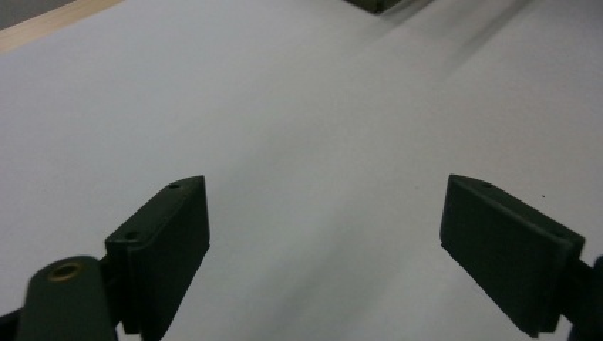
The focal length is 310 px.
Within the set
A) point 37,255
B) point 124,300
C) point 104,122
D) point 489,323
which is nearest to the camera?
point 124,300

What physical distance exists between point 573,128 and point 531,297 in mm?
211

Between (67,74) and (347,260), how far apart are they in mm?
284

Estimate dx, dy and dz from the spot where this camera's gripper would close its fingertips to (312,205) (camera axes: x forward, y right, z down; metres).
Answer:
(0.074, -0.003, 0.014)

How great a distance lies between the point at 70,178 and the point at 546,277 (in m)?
0.250

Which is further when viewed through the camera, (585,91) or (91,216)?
(585,91)

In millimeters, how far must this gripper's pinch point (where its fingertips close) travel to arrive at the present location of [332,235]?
70

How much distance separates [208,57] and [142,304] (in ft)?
0.818

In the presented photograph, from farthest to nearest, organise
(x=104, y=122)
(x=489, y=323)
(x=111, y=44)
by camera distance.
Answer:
(x=111, y=44)
(x=104, y=122)
(x=489, y=323)

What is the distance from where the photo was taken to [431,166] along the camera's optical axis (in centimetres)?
20.0

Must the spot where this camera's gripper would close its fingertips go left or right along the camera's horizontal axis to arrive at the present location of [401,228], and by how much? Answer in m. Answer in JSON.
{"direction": "right", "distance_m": 0.048}

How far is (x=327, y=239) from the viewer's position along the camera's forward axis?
175mm

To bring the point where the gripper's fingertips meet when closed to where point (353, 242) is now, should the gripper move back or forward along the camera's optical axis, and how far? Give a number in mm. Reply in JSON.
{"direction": "forward", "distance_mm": 60}

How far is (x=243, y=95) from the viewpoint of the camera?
0.244 metres

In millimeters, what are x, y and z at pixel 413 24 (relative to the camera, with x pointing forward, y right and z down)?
(290, 105, -138)

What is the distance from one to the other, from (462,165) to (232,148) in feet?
0.505

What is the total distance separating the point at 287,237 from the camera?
0.176 meters

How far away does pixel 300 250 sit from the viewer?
0.172m

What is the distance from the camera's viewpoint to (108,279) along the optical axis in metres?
0.067

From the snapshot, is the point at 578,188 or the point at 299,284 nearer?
the point at 299,284

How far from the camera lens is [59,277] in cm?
6.1

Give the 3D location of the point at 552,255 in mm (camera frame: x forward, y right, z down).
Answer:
(62, 51, 17)

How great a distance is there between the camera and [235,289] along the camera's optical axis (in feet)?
0.529

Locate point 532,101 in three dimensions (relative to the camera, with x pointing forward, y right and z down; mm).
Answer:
(230, 174, -52)

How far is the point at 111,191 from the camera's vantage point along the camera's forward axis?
19.8cm

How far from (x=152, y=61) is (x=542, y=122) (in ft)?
1.035

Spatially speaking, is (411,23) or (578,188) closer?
(578,188)
